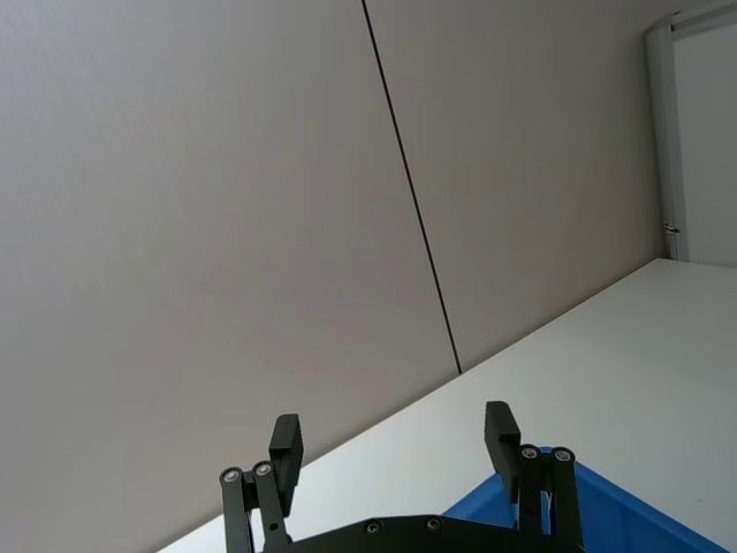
Operator: For the log: distance between the point at <453, 248> and the point at <134, 407>? [centimetres] Just the number.
Robot: 40
Operator: For the log: distance between the point at <437, 76> and the point at <606, 519>? [centimetres] Just the number.
Robot: 47
Operator: For the log: distance between the point at <563, 434> and the point at <576, 148>? [centimetres] Just the number.
Robot: 41
Operator: How far off is the point at <563, 434> from whoever took this picture? [centimetres] Just the number.
Robot: 46
Operator: how far away is the point at <453, 248> from the camera in this shot
[centimetres] Just the number.
Robot: 59
Operator: For this photo, is the point at <606, 519> or the point at <437, 76> closer to the camera?
Robot: point at <606, 519>
